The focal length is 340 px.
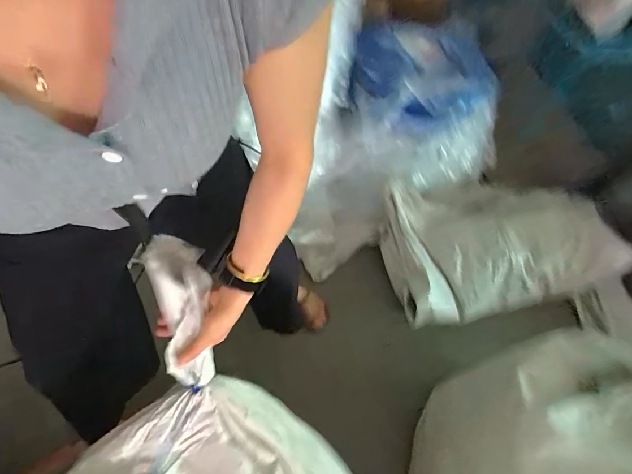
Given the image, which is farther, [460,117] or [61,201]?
[460,117]

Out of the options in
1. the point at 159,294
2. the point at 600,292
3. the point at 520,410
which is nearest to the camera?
the point at 159,294

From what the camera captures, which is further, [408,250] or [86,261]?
[408,250]

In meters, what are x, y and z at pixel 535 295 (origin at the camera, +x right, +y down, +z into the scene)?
(0.780, 0.208, 1.194)

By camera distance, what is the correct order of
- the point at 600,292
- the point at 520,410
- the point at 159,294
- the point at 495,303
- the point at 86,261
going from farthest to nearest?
the point at 600,292 > the point at 495,303 > the point at 520,410 > the point at 86,261 > the point at 159,294

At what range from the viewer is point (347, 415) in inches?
40.88

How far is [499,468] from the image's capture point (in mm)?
751

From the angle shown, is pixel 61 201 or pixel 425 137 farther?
pixel 425 137

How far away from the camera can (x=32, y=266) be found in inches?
20.45

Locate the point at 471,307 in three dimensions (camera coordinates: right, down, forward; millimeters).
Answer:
(514, 232, 1108)

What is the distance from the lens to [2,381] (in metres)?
0.849

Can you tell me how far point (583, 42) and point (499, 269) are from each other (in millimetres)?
697

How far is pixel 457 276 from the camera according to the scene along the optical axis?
3.732 ft

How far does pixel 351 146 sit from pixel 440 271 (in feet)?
1.742

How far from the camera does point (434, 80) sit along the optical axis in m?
1.128

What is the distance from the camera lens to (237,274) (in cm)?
47.1

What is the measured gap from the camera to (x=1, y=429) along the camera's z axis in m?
0.804

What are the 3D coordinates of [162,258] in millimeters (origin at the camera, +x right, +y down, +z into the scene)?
(-224, 31, 490)

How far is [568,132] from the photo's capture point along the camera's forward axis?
41.63 inches

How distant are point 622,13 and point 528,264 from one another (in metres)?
0.757

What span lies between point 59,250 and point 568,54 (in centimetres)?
138.4

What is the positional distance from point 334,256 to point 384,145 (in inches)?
16.78

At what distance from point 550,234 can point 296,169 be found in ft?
3.514
